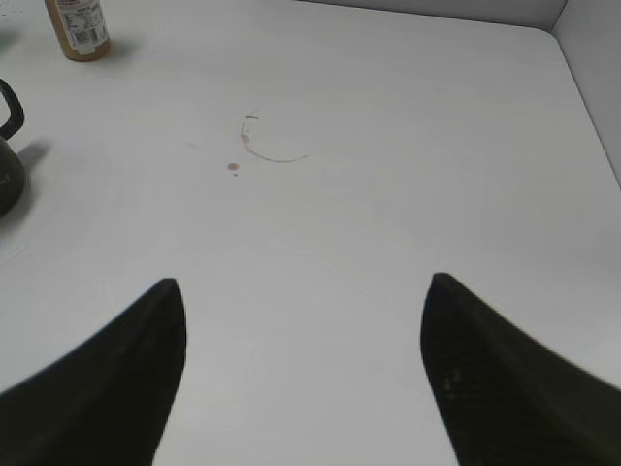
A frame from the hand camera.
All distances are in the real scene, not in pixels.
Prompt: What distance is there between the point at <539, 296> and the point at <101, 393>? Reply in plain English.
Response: It's about 0.371 m.

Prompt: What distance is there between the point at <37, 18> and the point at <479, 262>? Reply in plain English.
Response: It's about 0.560 m.

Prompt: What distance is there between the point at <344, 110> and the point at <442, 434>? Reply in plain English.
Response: It's about 0.320 m.

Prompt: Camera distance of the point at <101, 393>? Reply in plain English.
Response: Approximately 0.073 m.

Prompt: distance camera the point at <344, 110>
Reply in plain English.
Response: About 0.500 m from the camera.

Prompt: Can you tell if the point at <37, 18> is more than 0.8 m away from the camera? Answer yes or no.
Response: no

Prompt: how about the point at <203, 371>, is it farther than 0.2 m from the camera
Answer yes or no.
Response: yes

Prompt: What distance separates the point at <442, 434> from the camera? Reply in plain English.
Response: That's 0.308 m.

